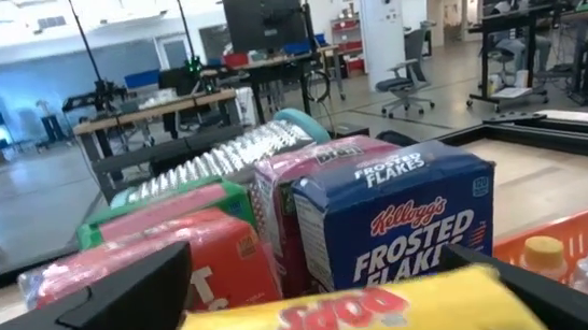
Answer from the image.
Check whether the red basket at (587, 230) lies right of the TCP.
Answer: yes
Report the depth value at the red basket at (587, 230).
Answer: about 206 millimeters
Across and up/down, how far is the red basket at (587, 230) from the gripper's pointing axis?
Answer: 170 millimeters to the right, then 34 millimeters down
